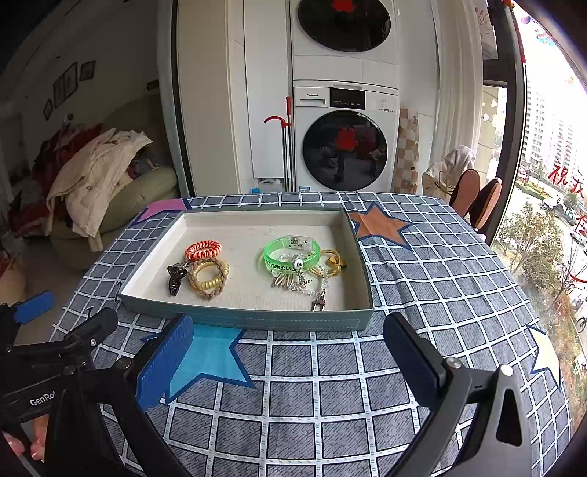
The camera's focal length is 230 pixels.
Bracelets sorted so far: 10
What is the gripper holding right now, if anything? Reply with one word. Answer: Nothing
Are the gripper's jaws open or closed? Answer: The gripper is open.
Along the viewing direction, how far away is the shallow grey-green tray @ (256, 318)? Round it. Answer: approximately 21 cm
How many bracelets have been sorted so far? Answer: So far, 10 bracelets have been sorted.
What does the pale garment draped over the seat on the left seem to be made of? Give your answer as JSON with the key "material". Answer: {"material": "fabric"}
